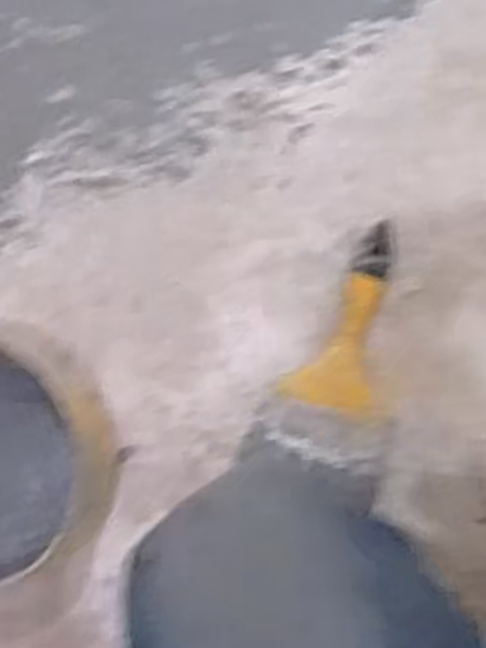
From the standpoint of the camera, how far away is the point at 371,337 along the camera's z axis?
0.755m

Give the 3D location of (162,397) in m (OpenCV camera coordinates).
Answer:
(-0.061, 0.057, 0.777)

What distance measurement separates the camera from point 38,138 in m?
0.818

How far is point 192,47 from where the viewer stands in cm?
83.1

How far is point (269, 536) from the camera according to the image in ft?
1.522

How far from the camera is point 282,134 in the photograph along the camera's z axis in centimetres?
81.6

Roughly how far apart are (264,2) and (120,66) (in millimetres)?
128

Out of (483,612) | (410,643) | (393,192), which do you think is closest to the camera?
(410,643)

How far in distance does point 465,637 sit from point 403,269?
354mm

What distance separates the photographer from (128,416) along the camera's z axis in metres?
0.774

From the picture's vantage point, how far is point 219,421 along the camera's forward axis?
0.769m

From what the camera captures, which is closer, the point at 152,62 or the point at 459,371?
the point at 459,371

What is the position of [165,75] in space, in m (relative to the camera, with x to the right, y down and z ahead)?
(-0.062, -0.197, 0.825)

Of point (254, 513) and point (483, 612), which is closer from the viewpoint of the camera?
point (254, 513)

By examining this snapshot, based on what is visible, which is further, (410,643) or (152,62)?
(152,62)

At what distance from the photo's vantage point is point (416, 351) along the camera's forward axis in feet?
2.468

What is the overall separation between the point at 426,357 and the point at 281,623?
346 mm

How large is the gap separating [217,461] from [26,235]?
9.16 inches

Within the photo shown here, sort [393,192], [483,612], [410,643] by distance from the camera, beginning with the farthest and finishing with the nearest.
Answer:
[393,192] > [483,612] > [410,643]

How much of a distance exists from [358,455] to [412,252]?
6.39 inches

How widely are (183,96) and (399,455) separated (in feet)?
1.085

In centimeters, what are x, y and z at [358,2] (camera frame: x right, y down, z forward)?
(9.3, -25.9, 83.7)

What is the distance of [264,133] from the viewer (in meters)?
0.817
